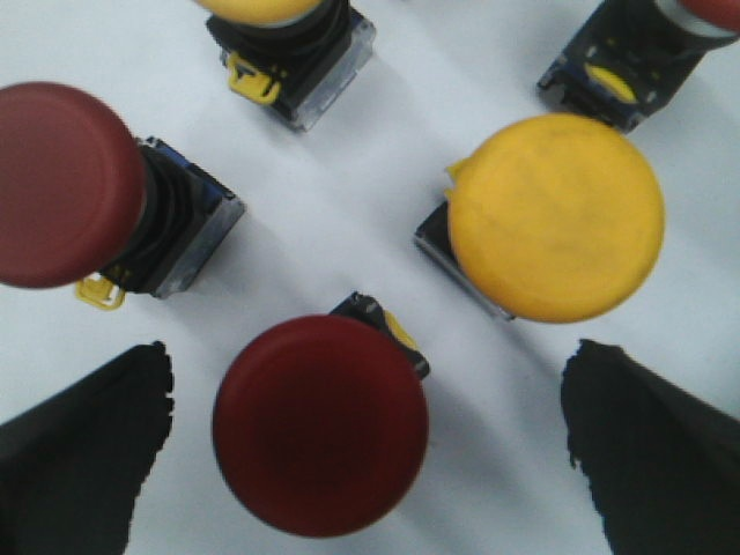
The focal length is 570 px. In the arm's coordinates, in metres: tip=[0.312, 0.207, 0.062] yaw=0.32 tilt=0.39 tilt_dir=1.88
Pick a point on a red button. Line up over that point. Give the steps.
Red button: at (322, 422)
Going straight down, the gripper lands at: (369, 416)
Offset right in the image ≈ -0.009 m
Offset up in the image ≈ 0.003 m
Image right, in the arm's axes = (cos(yaw), sin(yaw)) = (cos(0.32), sin(0.32)) = (0.949, 0.315)
Image up, in the arm's axes = (-sin(yaw), cos(yaw)) = (-0.315, 0.949)
Move = offset right × image right + offset up × image up = -0.009 × (0.949, 0.315) + 0.003 × (-0.315, 0.949) = (-0.009, 0.000) m
New position = tip + move = (0.312, 0.207) + (-0.009, 0.000) = (0.303, 0.207) m
Distance to move = √((-0.009)² + 0.000²) = 0.009 m
Already lined up (within 0.02 m)? 0.009 < 0.02, so yes
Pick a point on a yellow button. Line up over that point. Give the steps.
Yellow button: at (556, 201)
Going straight down, the gripper lands at: (369, 416)
Offset right in the image ≈ 0.031 m
Offset up in the image ≈ 0.043 m
Image right, in the arm's axes = (cos(yaw), sin(yaw)) = (cos(0.32), sin(0.32)) = (0.949, 0.315)
Image up, in the arm's axes = (-sin(yaw), cos(yaw)) = (-0.315, 0.949)
Move = offset right × image right + offset up × image up = 0.031 × (0.949, 0.315) + 0.043 × (-0.315, 0.949) = (0.016, 0.051) m
New position = tip + move = (0.312, 0.207) + (0.016, 0.051) = (0.328, 0.258) m
Distance to move = √(0.016² + 0.051²) = 0.053 m
Already lined up (within 0.02 m)? 0.053 ≥ 0.02, so no
